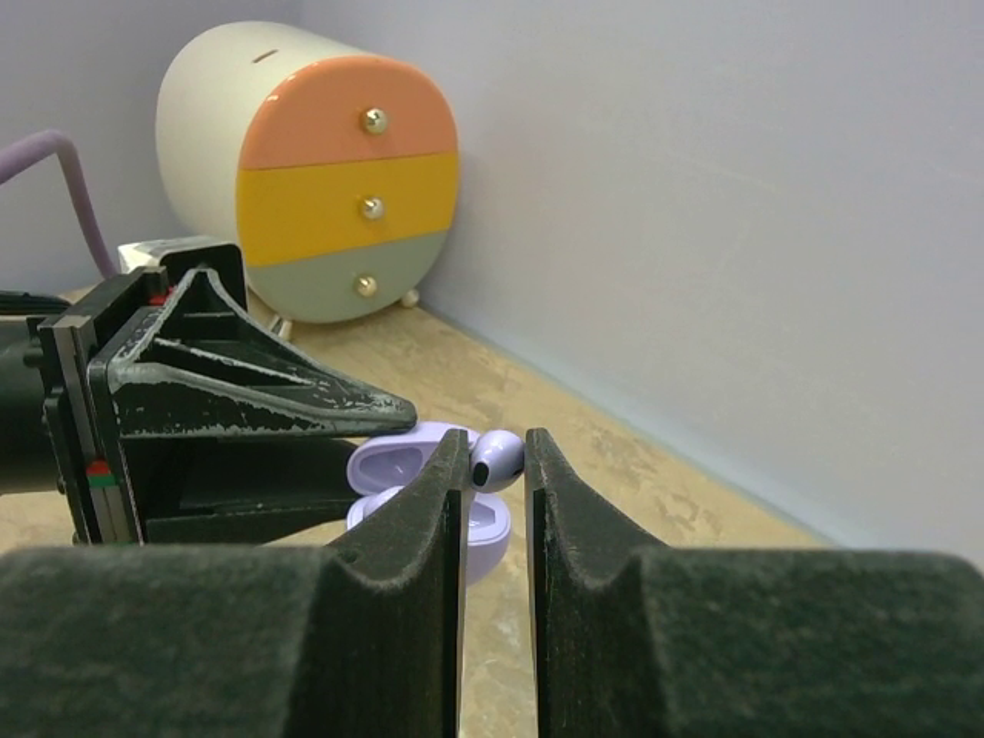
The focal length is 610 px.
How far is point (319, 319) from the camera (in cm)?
57.2
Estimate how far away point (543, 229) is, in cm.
59.0
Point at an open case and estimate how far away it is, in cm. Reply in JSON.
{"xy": [403, 458], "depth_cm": 18.2}
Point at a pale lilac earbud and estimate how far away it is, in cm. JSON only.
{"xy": [495, 455], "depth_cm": 14.5}
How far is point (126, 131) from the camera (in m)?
0.592
